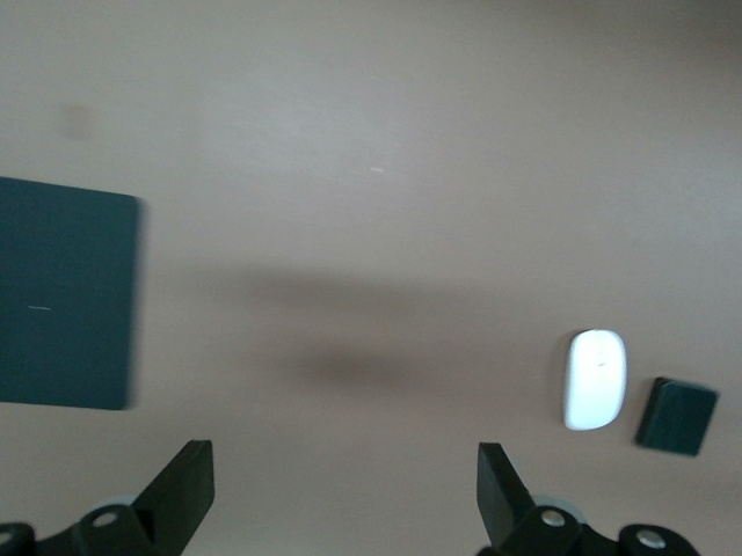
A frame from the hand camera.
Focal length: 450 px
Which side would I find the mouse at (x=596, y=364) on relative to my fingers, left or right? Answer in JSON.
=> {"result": "right"}
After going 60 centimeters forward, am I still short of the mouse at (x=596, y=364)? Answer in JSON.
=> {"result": false}
